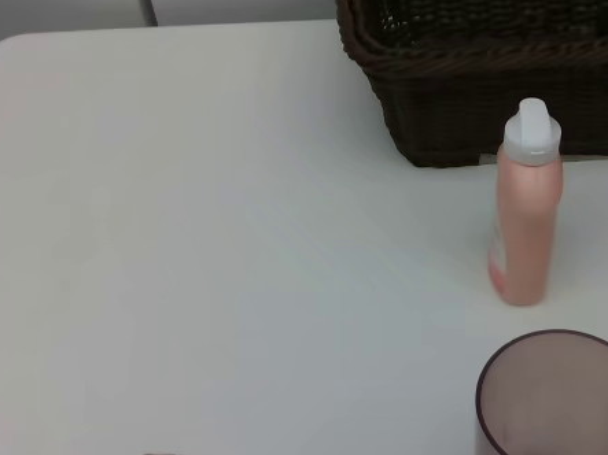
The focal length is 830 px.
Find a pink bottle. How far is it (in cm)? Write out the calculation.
Location: (529, 161)
Edges: (497, 199), (557, 205)
Span in pixels = √((557 − 497)² + (205 − 199)²) = 60 px
Physical span ≈ 3.1 cm
Distance from the camera = focal length × physical span / span in pixels = 830 × 3.1 / 60 = 42.9 cm
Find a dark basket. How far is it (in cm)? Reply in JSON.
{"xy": [459, 29], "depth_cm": 62.4}
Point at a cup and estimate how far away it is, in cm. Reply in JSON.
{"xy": [566, 406], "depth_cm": 36.9}
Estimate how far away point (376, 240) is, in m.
0.504
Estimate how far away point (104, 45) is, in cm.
62.8
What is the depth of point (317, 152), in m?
0.554
